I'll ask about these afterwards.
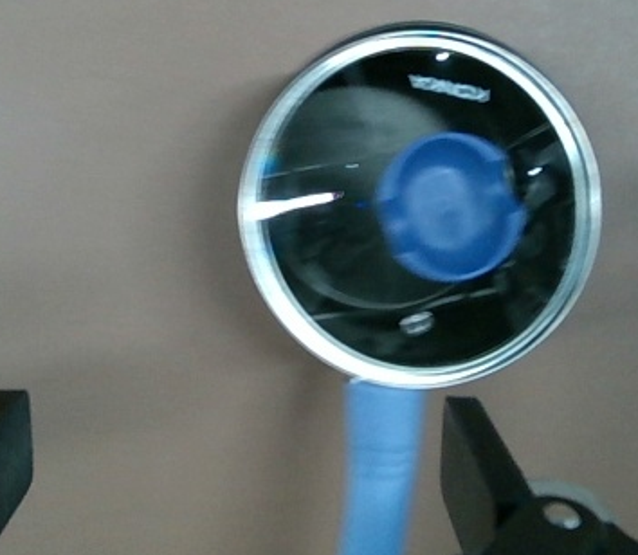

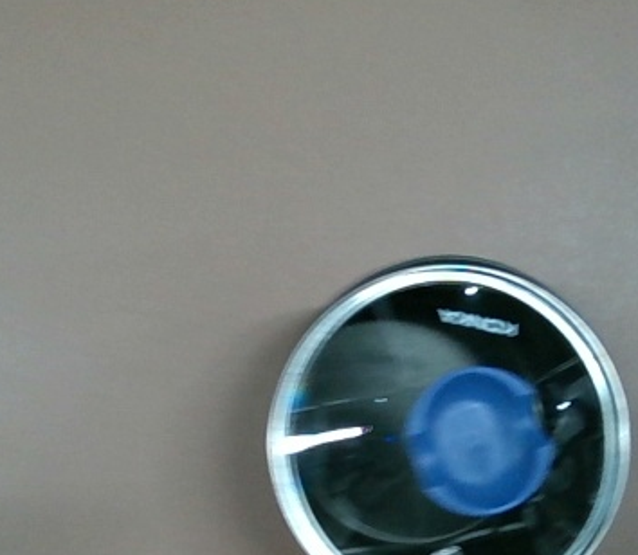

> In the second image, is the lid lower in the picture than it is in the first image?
yes
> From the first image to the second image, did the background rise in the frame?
no
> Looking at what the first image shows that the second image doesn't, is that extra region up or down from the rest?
down
